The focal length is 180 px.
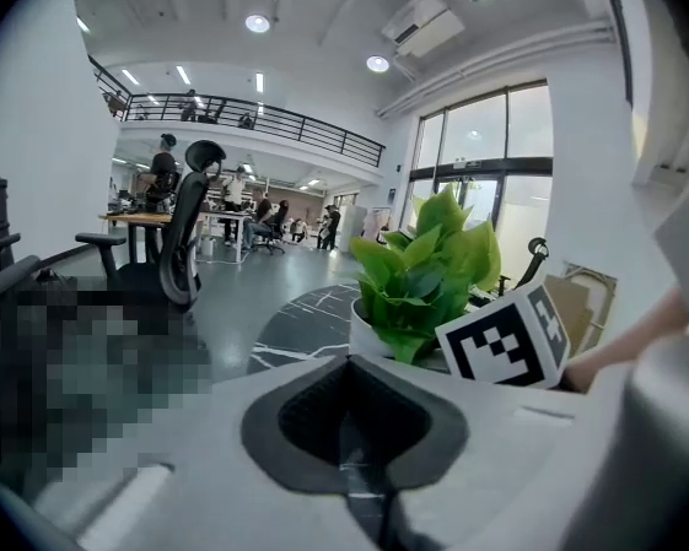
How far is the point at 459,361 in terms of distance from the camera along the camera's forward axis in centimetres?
11.9

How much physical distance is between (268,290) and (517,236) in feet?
12.620

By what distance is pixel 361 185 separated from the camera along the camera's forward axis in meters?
5.718

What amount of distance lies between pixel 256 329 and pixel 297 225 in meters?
4.534

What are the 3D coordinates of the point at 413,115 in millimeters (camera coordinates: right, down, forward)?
(1798, -4207, 3753)

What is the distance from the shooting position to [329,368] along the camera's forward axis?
0.088m

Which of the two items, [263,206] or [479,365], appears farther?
[263,206]

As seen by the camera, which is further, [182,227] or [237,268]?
[237,268]

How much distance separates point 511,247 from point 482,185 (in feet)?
4.413

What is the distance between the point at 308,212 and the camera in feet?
19.878

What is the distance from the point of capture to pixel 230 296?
5.494ft

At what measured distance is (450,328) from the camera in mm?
129

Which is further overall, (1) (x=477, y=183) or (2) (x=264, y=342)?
(1) (x=477, y=183)

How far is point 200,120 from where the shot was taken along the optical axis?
2.919 meters

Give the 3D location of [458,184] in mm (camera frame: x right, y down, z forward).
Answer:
(2423, -1923, 3298)

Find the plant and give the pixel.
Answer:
(429, 269)

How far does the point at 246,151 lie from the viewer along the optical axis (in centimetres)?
378.8

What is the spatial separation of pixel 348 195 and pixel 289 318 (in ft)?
21.193
